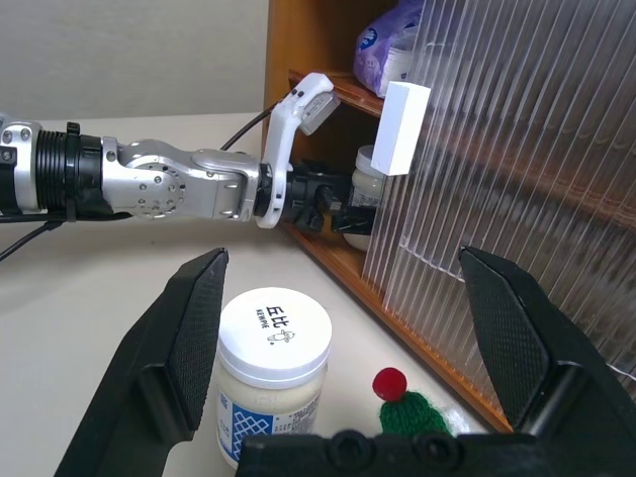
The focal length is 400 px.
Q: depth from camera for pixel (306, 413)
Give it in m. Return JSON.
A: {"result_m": 0.191}
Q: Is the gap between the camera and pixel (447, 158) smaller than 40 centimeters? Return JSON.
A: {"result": true}
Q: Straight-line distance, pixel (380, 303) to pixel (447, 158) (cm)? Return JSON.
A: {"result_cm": 12.9}
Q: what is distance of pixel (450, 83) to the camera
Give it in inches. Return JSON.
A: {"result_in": 9.0}
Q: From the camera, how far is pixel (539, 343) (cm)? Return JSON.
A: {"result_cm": 7.1}
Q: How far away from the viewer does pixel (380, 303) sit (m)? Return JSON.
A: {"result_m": 0.316}
